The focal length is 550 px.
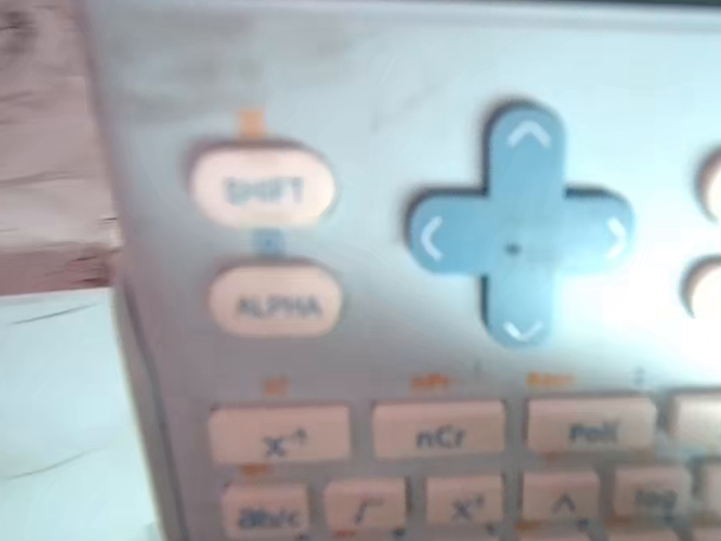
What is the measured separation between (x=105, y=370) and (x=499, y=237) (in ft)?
0.66

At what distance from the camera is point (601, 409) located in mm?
54

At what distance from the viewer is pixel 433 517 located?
0.06 metres

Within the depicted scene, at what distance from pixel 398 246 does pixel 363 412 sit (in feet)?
0.06

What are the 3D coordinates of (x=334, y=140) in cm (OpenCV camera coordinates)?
(-0.2, -1.1, 5.1)

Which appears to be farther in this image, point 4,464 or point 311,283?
point 4,464

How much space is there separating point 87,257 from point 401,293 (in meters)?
0.22

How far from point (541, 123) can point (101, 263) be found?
0.760 ft

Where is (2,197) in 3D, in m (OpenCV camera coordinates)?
(-0.127, -0.024, 0.244)

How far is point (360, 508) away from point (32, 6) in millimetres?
259

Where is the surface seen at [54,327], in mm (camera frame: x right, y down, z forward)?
(-101, 20, 220)

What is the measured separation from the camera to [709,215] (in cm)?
4.7

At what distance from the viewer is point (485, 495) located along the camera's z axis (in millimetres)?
58

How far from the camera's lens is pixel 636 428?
0.176ft

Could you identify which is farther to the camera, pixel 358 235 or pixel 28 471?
pixel 28 471

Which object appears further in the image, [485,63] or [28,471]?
[28,471]

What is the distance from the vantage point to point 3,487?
0.21 metres

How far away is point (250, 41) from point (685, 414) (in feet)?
0.18

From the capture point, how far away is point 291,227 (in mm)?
54

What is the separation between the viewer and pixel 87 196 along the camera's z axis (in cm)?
25.1

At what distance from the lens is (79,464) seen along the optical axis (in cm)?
21.6
